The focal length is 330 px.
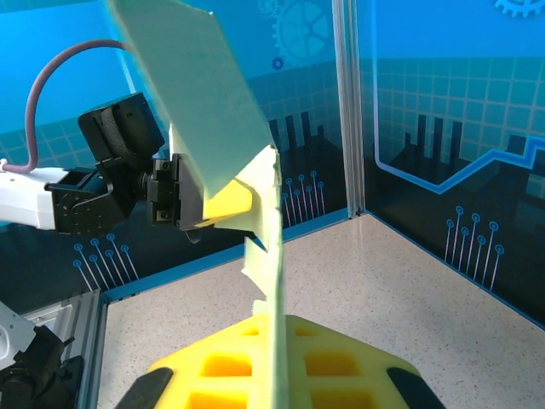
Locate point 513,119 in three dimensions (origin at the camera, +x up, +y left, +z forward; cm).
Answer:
(13.5, -36.8, 50.6)

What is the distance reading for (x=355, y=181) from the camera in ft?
3.13

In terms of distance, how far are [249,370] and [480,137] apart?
0.63m

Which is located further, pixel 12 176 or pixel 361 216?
pixel 361 216

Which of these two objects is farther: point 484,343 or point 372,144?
point 372,144

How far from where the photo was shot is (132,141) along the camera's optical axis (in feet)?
1.00

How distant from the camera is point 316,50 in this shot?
0.80 meters

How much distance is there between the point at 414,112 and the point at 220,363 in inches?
28.79

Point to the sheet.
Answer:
(192, 94)

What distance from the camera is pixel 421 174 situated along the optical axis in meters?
0.73

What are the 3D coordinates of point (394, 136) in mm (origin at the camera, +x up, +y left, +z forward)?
(166, -282, 776)

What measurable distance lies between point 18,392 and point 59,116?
46.9 cm

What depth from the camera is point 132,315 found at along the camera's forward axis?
0.72 meters

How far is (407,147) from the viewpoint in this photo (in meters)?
0.75

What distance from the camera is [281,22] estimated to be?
0.74 m

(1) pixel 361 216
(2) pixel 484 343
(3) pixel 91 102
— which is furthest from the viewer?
(1) pixel 361 216

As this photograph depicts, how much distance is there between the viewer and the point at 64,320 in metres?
0.74

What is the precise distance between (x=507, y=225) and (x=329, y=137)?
471mm
